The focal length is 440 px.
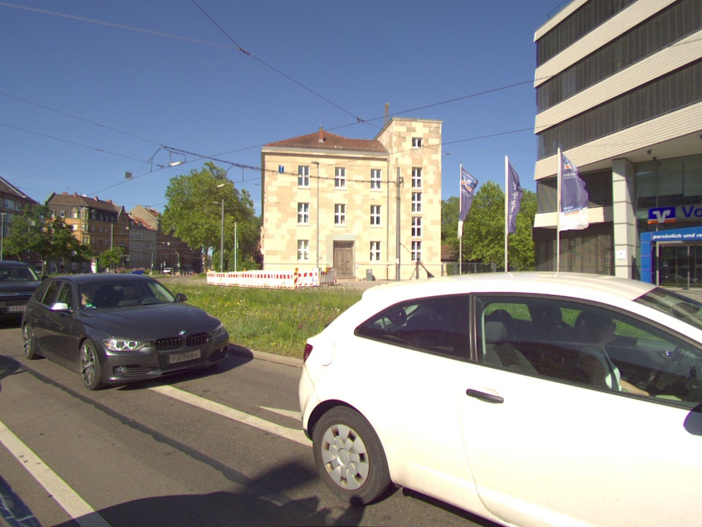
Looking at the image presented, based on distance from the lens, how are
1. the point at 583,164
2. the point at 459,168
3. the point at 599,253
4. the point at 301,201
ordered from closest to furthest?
the point at 459,168 → the point at 583,164 → the point at 599,253 → the point at 301,201

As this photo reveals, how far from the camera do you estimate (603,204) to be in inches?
1250

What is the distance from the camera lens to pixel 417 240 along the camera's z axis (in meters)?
42.9

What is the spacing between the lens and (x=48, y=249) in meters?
70.2

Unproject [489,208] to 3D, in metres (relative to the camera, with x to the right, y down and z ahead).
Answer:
(21.78, -8.44, 69.57)

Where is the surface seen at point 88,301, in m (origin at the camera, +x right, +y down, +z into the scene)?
(-4.04, 0.57, 6.62)

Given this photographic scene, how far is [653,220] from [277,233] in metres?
29.4

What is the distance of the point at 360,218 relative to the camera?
142 ft

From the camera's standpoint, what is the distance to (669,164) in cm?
2914

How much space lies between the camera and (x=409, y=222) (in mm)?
42572

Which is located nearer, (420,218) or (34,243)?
(420,218)

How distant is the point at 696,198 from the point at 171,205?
59383mm

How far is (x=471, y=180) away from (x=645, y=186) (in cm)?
1403

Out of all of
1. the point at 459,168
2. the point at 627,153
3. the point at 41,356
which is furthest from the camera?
the point at 627,153

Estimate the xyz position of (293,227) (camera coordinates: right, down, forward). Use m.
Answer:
(-5.51, -3.38, 41.82)

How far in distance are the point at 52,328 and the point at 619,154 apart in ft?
103

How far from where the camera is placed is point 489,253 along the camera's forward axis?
64895 millimetres

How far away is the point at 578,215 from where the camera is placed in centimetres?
2112

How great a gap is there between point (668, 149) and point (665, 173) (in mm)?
2901

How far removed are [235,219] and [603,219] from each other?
169 ft

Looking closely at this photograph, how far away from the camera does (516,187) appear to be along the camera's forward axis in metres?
23.2

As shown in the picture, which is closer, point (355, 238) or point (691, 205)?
point (691, 205)

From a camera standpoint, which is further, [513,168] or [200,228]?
[200,228]
